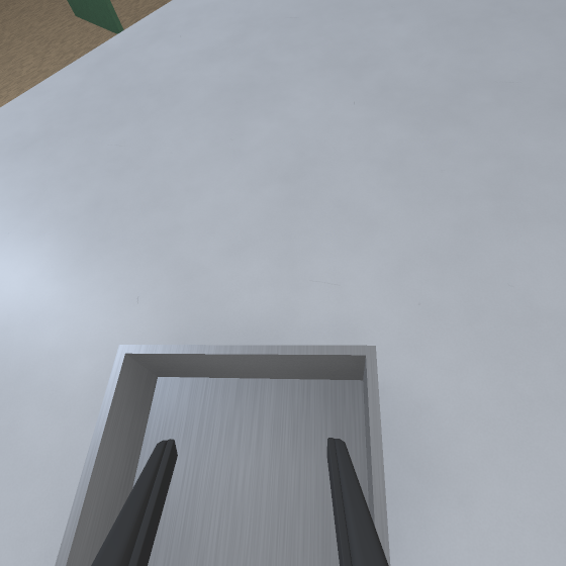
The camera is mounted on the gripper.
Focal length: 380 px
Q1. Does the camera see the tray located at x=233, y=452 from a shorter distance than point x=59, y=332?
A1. Yes.

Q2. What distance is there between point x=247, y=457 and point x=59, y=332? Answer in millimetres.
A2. I get 128 millimetres.

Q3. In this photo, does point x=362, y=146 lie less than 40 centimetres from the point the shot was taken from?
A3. Yes.

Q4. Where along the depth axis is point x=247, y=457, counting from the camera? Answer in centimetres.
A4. I'd say 16.2 centimetres.

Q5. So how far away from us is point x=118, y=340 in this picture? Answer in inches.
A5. Approximately 8.0 inches.

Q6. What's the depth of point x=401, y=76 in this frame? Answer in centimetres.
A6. The camera is 28.4 centimetres from point x=401, y=76.

